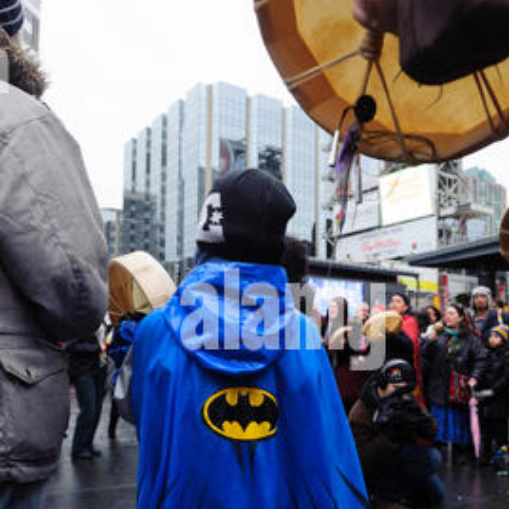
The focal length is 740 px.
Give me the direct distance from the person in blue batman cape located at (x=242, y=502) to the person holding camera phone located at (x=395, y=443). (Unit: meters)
2.47 metres
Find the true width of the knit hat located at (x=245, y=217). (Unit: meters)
0.25 metres
